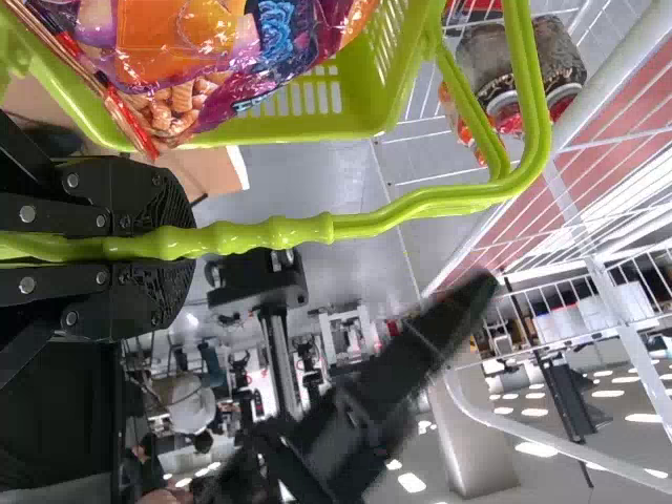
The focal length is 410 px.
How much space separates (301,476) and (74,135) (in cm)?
143.3

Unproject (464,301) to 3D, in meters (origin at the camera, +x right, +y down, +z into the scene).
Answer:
(0.068, 0.028, 0.217)

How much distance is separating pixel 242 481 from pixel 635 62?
0.332 m

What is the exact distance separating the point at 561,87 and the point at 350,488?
47.9cm

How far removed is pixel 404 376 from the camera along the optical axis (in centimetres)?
21.3

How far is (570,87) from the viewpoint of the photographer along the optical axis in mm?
473

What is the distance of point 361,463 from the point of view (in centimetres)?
22.0

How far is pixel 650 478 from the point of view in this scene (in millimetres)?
477

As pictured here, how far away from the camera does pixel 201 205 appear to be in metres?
1.923

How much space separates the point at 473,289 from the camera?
218 mm

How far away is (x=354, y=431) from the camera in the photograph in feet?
0.728

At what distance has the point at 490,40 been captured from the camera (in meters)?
0.476

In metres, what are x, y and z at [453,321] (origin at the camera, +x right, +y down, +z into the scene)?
(0.062, 0.039, 0.217)

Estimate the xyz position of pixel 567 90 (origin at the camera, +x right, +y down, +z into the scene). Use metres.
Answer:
(0.269, -0.183, 0.474)

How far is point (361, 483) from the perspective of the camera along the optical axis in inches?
8.61
